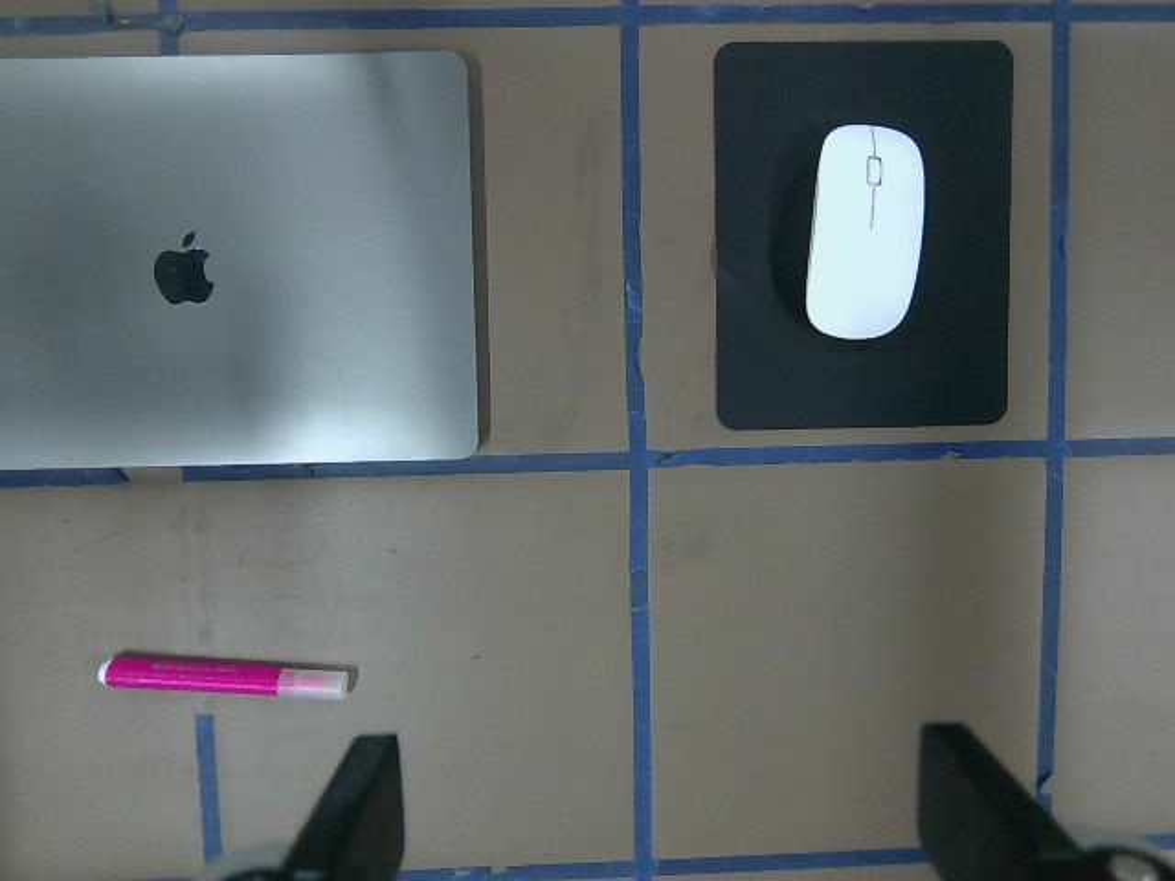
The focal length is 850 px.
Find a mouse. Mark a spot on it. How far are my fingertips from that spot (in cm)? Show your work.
Where the fingertips would meet: pixel (654, 747), depth ≈ 16.0 cm
Mouse: pixel (867, 232), depth ≈ 44.7 cm
Ahead = object depth - fingertip depth = 44.7 - 16.0 = 28.7 cm
Right of the fingertips ≈ 13.3 cm
Down from the fingertips ≈ -16.7 cm
Total distance = √(ahead² + right² + down²) = √(28.7² + 13.3² + (-16.7)²) = 35.8 cm
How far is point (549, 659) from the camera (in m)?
0.49
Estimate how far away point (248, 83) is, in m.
0.45
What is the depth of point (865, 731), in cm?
49.8
